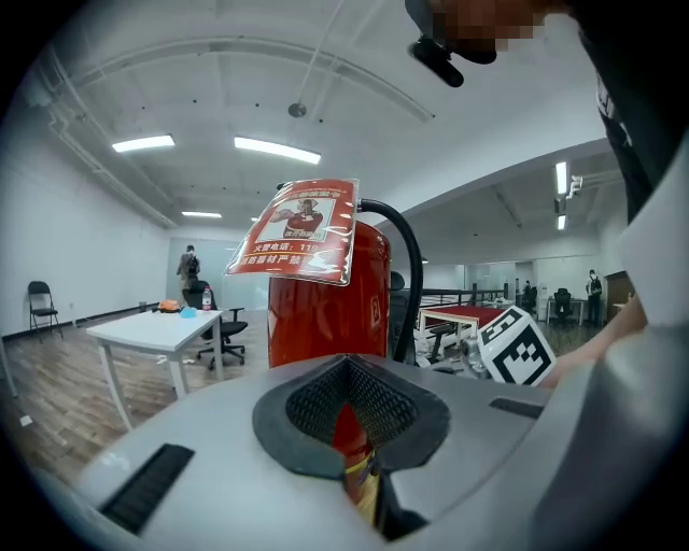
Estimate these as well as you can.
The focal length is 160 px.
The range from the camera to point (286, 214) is 13.2 centimetres.
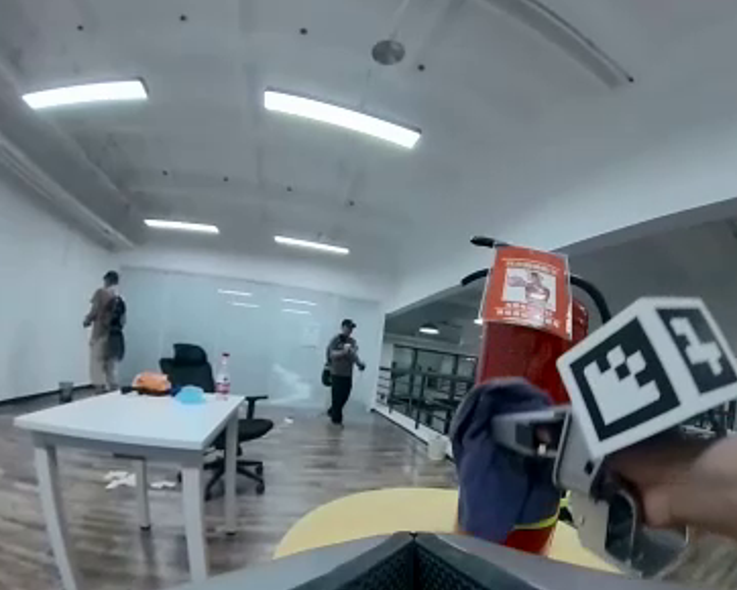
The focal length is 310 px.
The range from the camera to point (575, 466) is 14.2 centimetres.
